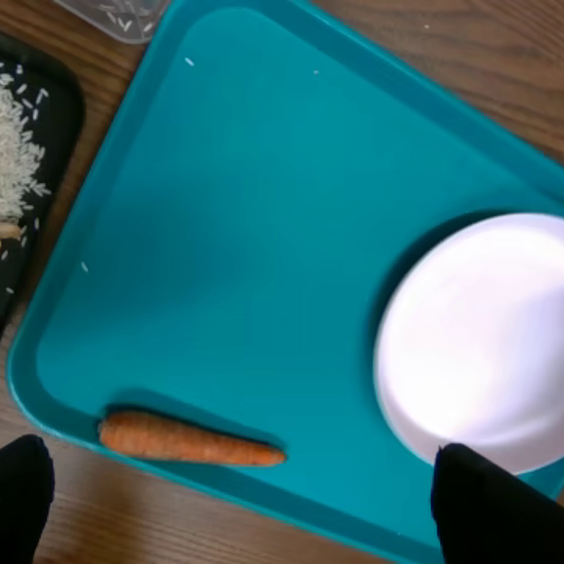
Where the orange carrot is the reference, is the white bowl located at (513, 323) right or left of it in the photo?
Right.
Which way in the image, up or down, should the robot move the white bowl located at (513, 323) to put it at the orange carrot?
Down.
